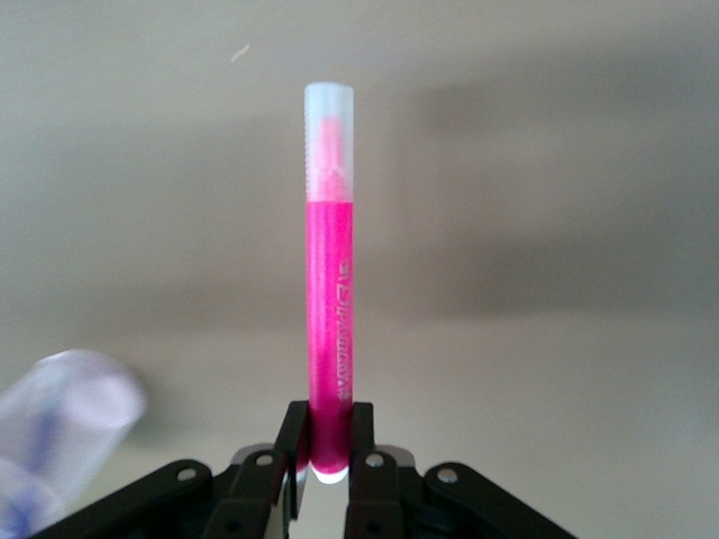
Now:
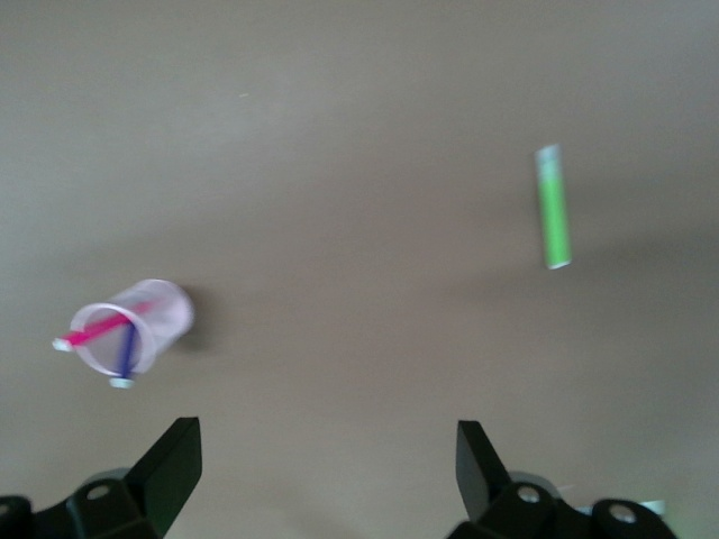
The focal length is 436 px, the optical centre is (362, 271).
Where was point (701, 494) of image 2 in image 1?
out of view
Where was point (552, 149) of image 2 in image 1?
out of view
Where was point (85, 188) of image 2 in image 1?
out of view
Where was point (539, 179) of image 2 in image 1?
out of view
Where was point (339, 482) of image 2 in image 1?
out of view
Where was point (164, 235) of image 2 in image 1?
[78, 293]
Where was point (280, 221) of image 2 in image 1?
[289, 305]
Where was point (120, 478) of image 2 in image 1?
on the gripper
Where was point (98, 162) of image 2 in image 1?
out of view
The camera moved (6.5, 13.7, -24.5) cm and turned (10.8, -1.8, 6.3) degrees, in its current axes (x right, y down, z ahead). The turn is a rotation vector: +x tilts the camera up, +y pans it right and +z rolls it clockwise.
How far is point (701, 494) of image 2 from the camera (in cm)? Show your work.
In image 1: out of view, so can't triangulate
Depth by eye ~ 56.7 cm
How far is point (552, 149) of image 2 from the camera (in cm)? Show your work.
In image 1: out of view, so can't triangulate
Depth by eye ~ 45.6 cm
